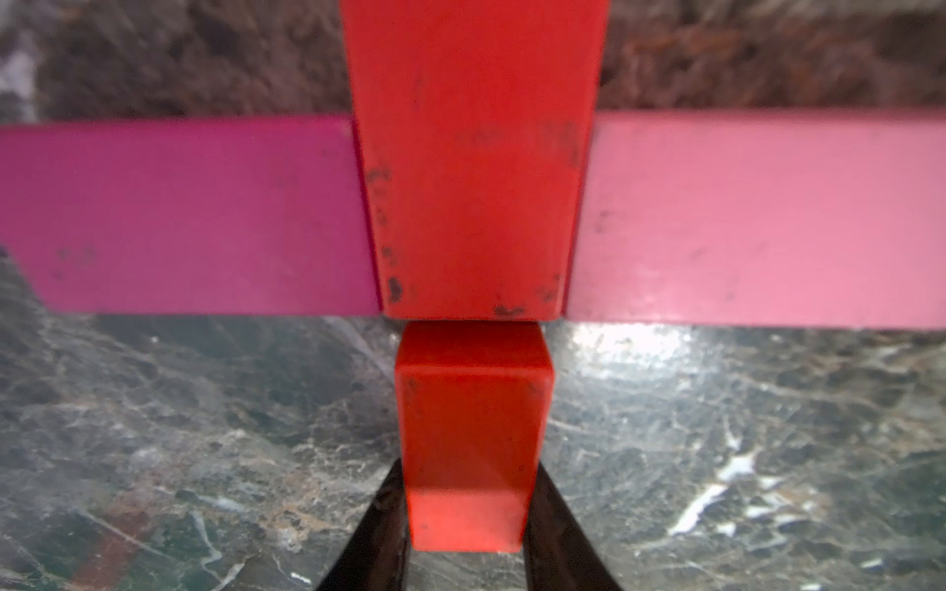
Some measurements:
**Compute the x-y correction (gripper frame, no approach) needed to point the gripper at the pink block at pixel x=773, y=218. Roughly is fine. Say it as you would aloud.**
Four centimetres to the right and eight centimetres up.

